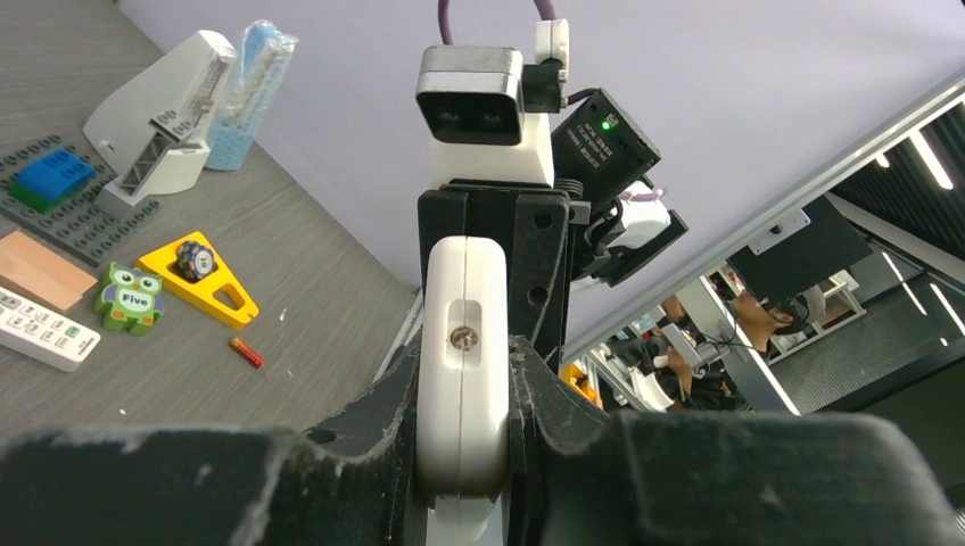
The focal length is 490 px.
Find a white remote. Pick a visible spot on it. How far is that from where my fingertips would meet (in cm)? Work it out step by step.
Where the fingertips would meet: pixel (472, 335), depth ≈ 14.9 cm
White remote: pixel (41, 334), depth ≈ 40.0 cm
Forward = object depth − fingertip depth = 40.0 − 14.9 = 25.1 cm
Right of the fingertips ≈ -36.0 cm
Down from the fingertips ≈ 3.2 cm
Total distance = √(forward² + right² + down²) = √(25.1² + (-36.0)² + 3.2²) = 44.0 cm
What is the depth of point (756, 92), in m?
0.775
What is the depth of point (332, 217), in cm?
88.9
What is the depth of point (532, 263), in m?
0.215
